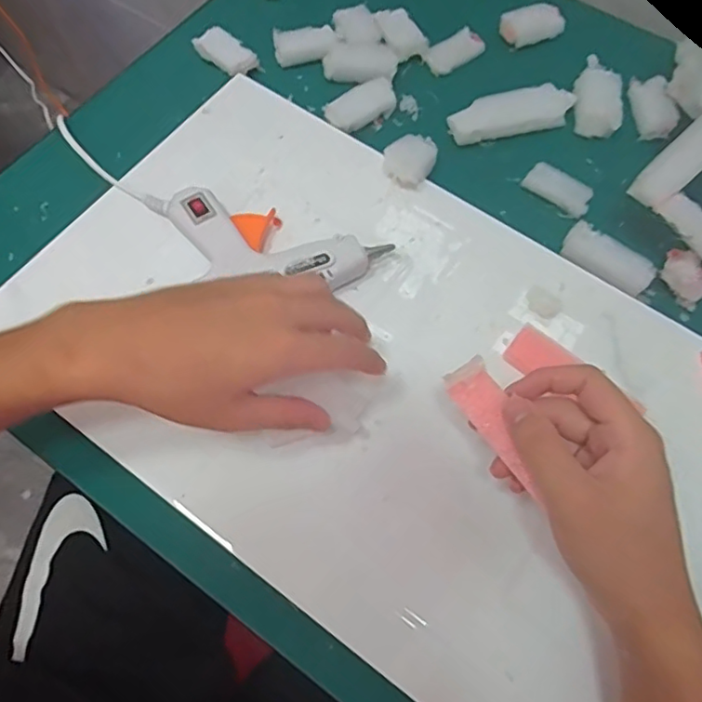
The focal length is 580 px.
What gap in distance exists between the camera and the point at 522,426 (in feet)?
0.973

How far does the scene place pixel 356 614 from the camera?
33.7 centimetres

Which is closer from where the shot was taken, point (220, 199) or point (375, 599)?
point (375, 599)

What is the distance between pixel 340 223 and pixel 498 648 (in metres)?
0.300

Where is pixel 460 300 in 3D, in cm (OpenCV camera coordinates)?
(7.8, -3.6, 41.6)

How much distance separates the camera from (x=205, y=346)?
0.274 metres

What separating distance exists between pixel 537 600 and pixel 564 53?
17.72 inches

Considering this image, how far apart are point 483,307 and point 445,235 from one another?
65 mm

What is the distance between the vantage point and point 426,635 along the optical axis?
1.086 ft

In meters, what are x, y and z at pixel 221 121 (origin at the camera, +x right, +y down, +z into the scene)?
(-0.106, -0.189, 0.479)

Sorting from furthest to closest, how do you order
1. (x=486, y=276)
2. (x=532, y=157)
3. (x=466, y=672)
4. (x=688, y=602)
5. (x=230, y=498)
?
1. (x=532, y=157)
2. (x=486, y=276)
3. (x=230, y=498)
4. (x=466, y=672)
5. (x=688, y=602)

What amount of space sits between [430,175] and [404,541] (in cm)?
28.2

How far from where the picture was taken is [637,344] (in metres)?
0.400

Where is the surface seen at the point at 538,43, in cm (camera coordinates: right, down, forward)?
(16.8, -27.5, 52.0)

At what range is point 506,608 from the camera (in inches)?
13.26

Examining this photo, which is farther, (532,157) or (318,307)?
(532,157)

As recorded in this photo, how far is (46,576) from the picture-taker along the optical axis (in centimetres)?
46.8

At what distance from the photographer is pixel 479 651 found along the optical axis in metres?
0.328

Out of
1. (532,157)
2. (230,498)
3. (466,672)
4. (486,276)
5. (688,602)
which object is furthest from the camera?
(532,157)

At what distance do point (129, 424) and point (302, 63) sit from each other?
343mm

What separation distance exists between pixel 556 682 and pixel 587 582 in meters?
0.088

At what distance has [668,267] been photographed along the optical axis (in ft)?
1.369

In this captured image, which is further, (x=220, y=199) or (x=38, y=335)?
(x=220, y=199)
